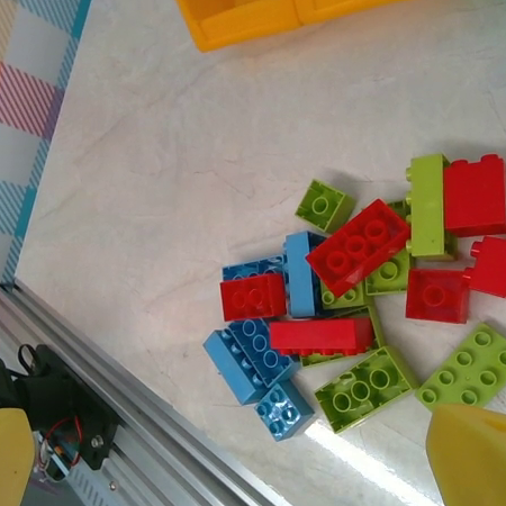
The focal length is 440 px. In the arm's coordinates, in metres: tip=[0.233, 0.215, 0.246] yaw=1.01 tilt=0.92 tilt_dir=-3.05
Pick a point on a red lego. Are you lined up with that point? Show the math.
Red lego: at (477, 188)
Where the gripper would land, going straight down: (464, 384)
Gap right in the image ≈ 0.026 m
Gap up in the image ≈ 0.112 m
Image right, in the arm's axes = (cos(yaw), sin(yaw)) = (cos(1.01), sin(1.01)) = (0.532, 0.847)
Image up, in the arm's axes = (-sin(yaw), cos(yaw)) = (-0.847, 0.532)
Move = gap right · image right + gap up · image up = 0.026 · (0.532, 0.847) + 0.112 · (-0.847, 0.532) = (-0.081, 0.082) m
New position = tip + move = (0.233, 0.215) + (-0.081, 0.082) = (0.152, 0.297) m
Distance to move = √((-0.081)² + 0.082²) = 0.115 m
Lined up (within 0.02 m)? 0.115 ≥ 0.02, so no
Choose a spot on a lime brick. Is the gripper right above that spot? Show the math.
Lime brick: at (487, 360)
Where the gripper would land, going straight down: (464, 384)
Gap right in the image ≈ 0.015 m
Gap up in the image ≈ 0.014 m
Image right, in the arm's axes = (cos(yaw), sin(yaw)) = (cos(1.01), sin(1.01)) = (0.532, 0.847)
Image up, in the arm's axes = (-sin(yaw), cos(yaw)) = (-0.847, 0.532)
Move = gap right · image right + gap up · image up = 0.015 · (0.532, 0.847) + 0.014 · (-0.847, 0.532) = (-0.004, 0.020) m
New position = tip + move = (0.233, 0.215) + (-0.004, 0.020) = (0.229, 0.235) m
Distance to move = √((-0.004)² + 0.020²) = 0.02040 m
Lined up (within 0.02 m)? 0.02040 ≥ 0.02, so no
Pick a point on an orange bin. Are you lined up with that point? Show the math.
Orange bin: at (222, 19)
Where the gripper would land, going straight down: (464, 384)
Gap right in the image ≈ -0.150 m
Gap up in the image ≈ 0.320 m
Image right, in the arm's axes = (cos(yaw), sin(yaw)) = (cos(1.01), sin(1.01)) = (0.532, 0.847)
Image up, in the arm's axes = (-sin(yaw), cos(yaw)) = (-0.847, 0.532)
Move = gap right · image right + gap up · image up = -0.150 · (0.532, 0.847) + 0.320 · (-0.847, 0.532) = (-0.351, 0.043) m
New position = tip + move = (0.233, 0.215) + (-0.351, 0.043) = (-0.118, 0.258) m
Distance to move = √((-0.351)² + 0.043²) = 0.354 m
Lined up (within 0.02 m)? 0.354 ≥ 0.02, so no
